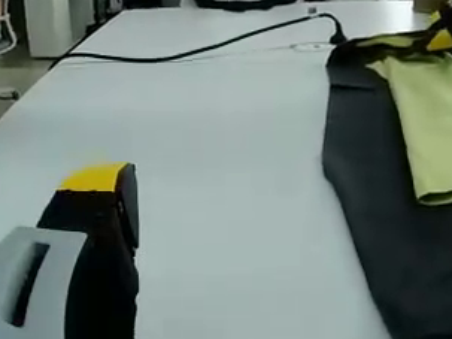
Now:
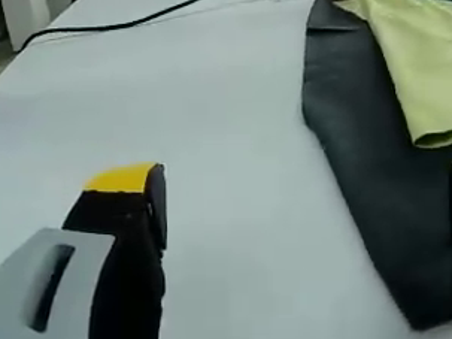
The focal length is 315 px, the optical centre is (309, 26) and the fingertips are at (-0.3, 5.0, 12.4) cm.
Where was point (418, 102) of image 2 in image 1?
[425, 162]
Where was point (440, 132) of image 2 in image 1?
[442, 191]
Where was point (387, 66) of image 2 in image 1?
[401, 125]
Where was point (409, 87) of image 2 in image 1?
[419, 147]
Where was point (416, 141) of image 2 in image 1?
[420, 198]
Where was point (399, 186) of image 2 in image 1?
[401, 236]
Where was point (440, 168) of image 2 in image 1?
[437, 223]
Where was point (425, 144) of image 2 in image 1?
[427, 201]
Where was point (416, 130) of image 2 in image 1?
[421, 188]
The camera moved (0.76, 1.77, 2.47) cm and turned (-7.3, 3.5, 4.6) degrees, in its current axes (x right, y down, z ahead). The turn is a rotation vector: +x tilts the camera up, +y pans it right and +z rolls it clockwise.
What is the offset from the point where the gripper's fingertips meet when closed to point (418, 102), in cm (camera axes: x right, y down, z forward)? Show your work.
Same point in image 1: (425, 162)
Lens distortion: too large to triangulate
Depth by eye: about 20.6 cm
Right of the camera: about 7.6 cm
Down from the camera: about 5.3 cm
From the fingertips = (right, down, depth) - fingertips = (7.6, 5.3, 20.6) - (-0.3, 5.0, 12.4) = (7.9, 0.3, 8.2) cm
Would closing now pinch that exact spot? no
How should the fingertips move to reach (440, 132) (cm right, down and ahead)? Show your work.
Same point in image 1: (442, 191)
Lens distortion: too large to triangulate
Depth by eye: about 17.4 cm
Right of the camera: about 8.1 cm
Down from the camera: about 6.5 cm
From the fingertips = (right, down, depth) - fingertips = (8.1, 6.5, 17.4) - (-0.3, 5.0, 12.4) = (8.4, 1.5, 5.0) cm
Would closing now pinch that exact spot? no
